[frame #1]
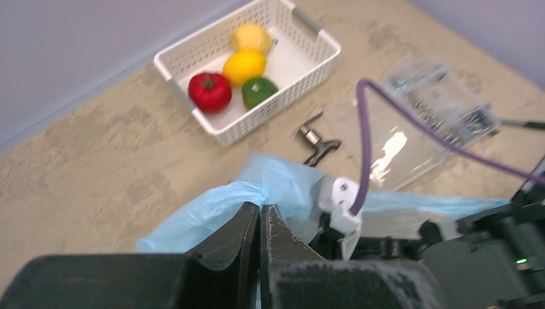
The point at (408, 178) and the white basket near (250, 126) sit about 30.7 centimetres from each other.
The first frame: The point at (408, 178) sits 50.9 centimetres from the camera.
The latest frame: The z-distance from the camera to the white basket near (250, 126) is 51.4 centimetres.
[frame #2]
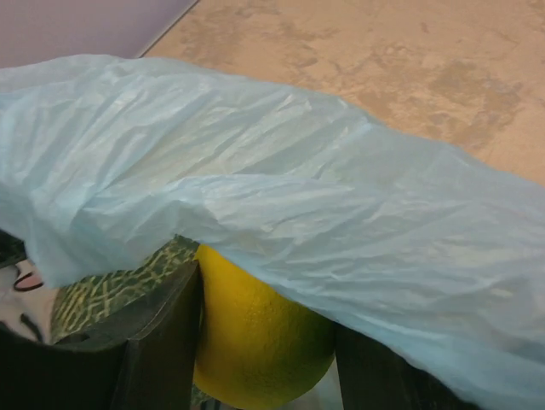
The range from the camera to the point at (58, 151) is 10.1 centimetres.
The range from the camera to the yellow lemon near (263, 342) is 10.9 centimetres.
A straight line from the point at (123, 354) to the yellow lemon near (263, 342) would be 5.3 centimetres long.
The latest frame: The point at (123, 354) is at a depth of 6.4 centimetres.
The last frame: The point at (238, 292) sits 11.2 centimetres from the camera.
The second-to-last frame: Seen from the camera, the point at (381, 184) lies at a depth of 50.4 centimetres.
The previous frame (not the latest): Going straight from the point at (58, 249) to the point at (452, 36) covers 91.4 centimetres.
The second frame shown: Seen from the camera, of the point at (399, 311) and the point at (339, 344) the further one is the point at (339, 344).
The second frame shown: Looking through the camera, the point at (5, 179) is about 10.4 centimetres away.
